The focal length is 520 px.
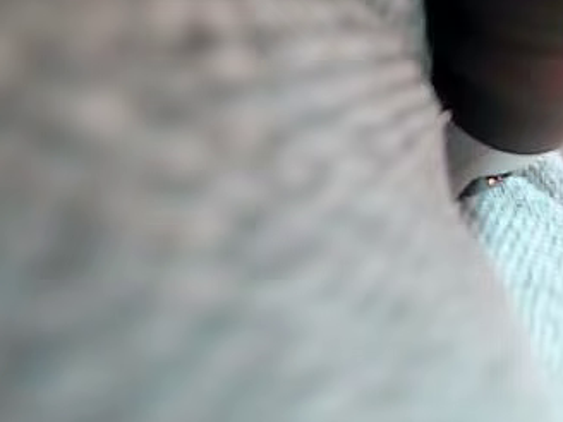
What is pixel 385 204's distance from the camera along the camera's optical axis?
7.3 centimetres

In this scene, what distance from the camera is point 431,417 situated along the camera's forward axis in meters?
0.07

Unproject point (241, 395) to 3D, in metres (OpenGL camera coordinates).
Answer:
(-0.004, -0.021, -0.065)

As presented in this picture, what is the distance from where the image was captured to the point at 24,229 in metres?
0.06

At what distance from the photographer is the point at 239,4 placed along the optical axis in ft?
0.21

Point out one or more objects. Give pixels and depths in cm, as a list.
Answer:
- teal cloth [160,160]: 5.7 cm

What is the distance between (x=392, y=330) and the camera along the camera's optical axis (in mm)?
71

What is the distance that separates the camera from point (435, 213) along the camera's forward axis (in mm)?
77

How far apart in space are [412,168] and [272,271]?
2.5 cm

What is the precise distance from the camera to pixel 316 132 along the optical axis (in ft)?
0.23

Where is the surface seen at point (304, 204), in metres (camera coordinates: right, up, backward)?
(0.003, 0.001, -0.073)

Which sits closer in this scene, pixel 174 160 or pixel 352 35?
pixel 174 160

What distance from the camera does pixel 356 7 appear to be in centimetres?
6.7

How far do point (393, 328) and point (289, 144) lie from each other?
29 millimetres

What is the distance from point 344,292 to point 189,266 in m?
0.02
